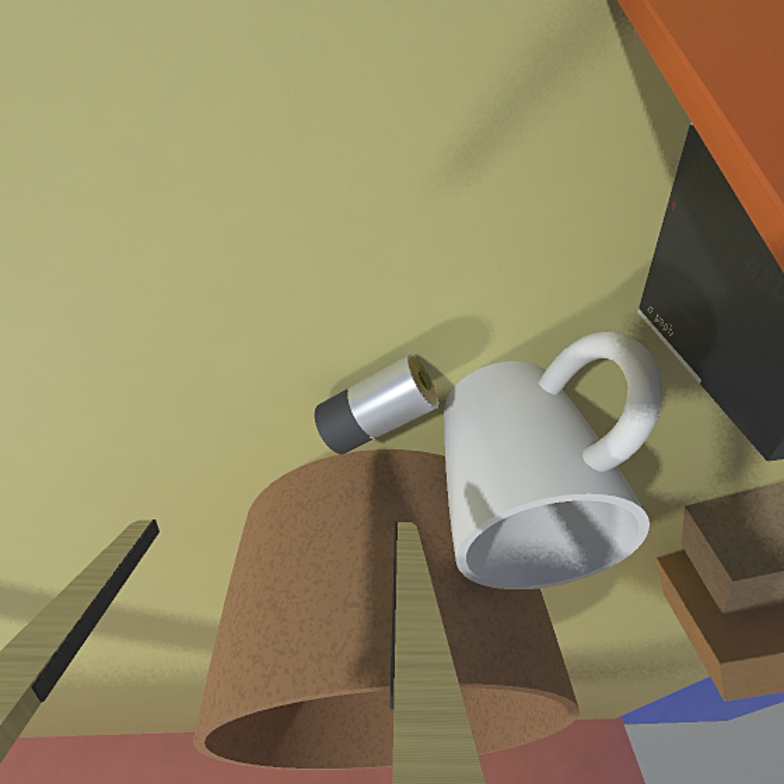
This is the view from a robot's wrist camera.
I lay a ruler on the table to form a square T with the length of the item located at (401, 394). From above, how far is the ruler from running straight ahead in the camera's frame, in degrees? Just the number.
33

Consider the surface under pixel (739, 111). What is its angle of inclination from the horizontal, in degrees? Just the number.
67

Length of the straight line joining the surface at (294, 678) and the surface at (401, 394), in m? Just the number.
0.113

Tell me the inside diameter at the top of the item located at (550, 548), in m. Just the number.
0.063

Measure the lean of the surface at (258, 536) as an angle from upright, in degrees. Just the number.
3

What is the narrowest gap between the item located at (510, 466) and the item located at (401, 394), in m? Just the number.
0.009

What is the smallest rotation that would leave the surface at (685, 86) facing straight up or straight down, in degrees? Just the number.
90

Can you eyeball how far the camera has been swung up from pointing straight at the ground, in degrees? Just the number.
43

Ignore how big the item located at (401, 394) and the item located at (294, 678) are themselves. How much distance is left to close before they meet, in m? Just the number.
0.022

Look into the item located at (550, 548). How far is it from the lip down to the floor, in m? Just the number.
0.068

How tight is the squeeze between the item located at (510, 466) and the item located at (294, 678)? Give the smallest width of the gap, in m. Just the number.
0.006

